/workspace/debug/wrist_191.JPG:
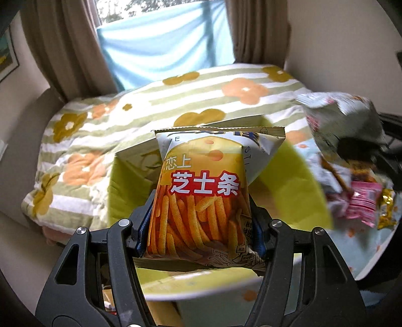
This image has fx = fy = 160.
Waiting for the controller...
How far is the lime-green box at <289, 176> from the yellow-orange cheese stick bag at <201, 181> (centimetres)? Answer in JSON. {"answer_cm": 25.3}
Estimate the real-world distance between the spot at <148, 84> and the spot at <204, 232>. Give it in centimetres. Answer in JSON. {"answer_cm": 118.4}
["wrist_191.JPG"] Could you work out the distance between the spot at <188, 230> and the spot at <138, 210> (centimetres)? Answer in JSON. {"answer_cm": 3.6}
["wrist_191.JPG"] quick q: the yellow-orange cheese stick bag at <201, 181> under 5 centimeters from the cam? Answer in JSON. {"answer": false}
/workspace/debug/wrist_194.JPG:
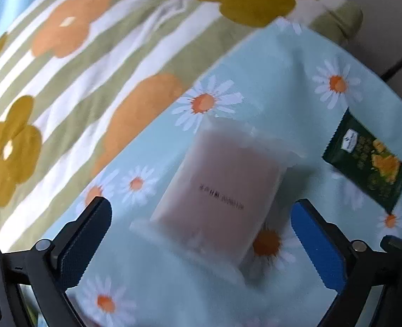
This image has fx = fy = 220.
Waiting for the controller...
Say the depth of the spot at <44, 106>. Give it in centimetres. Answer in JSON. {"answer_cm": 43.0}
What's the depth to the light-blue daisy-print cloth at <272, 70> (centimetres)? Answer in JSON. {"answer_cm": 18.0}
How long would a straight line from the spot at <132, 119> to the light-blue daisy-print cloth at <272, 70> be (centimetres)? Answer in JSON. {"answer_cm": 25.9}
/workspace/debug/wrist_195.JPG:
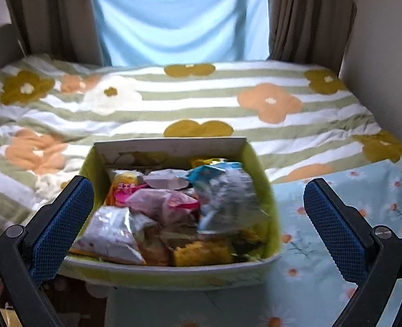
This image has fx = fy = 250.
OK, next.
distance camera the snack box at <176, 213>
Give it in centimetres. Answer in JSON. {"answer_cm": 38.0}
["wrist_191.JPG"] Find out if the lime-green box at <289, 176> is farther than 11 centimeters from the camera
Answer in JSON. {"answer": true}
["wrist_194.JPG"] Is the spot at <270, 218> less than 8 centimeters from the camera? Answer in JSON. {"answer": false}
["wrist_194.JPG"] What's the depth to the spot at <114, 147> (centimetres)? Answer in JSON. {"answer_cm": 36.0}
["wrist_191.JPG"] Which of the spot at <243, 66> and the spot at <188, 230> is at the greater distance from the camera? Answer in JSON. {"answer": "spot at <243, 66>"}
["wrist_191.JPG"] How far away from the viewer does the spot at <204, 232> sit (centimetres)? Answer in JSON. {"answer_cm": 6.5}
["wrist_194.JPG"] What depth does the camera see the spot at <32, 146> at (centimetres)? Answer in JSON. {"answer_cm": 41.5}
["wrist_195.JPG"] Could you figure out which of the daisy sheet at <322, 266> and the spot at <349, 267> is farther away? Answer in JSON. {"answer": "daisy sheet at <322, 266>"}
